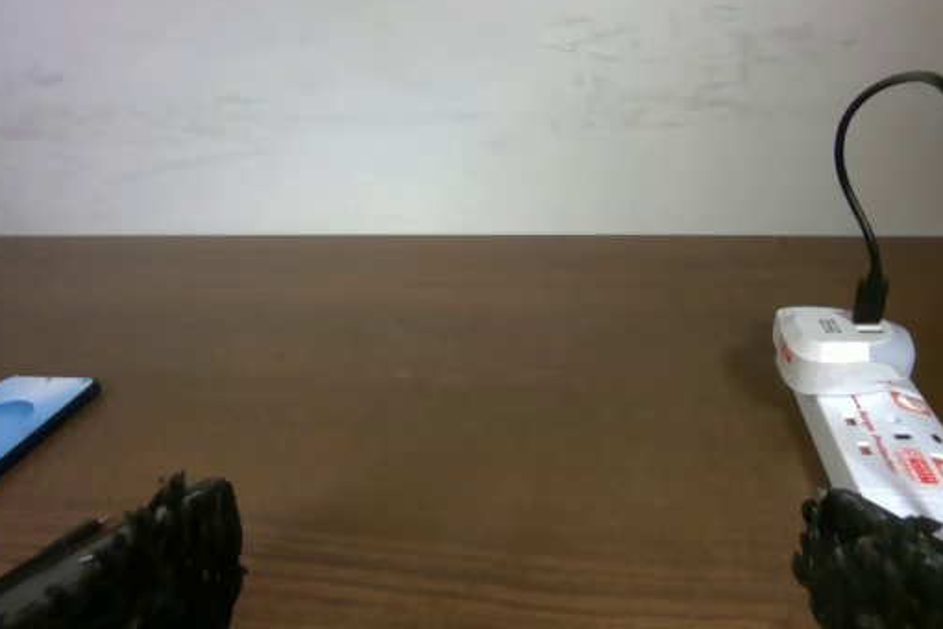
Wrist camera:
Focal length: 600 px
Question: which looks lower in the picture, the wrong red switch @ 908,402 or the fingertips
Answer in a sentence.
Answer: The fingertips are lower in the picture.

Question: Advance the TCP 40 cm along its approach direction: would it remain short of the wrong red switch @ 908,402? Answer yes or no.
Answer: no

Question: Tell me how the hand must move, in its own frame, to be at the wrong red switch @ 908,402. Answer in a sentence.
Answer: It's 21.2 cm right, 12.4 cm down and 21.0 cm forward in the gripper's frame.

